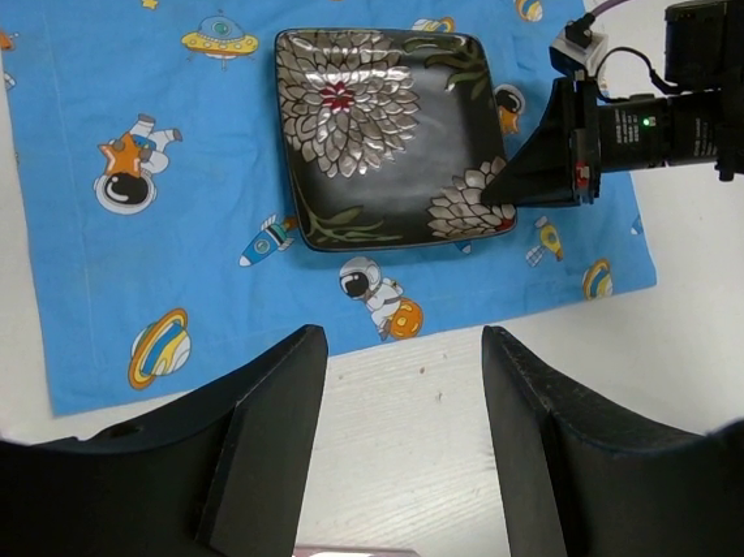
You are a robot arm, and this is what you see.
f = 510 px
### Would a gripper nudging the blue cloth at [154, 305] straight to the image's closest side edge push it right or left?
Left

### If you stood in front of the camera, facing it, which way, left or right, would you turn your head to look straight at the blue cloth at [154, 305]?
Right

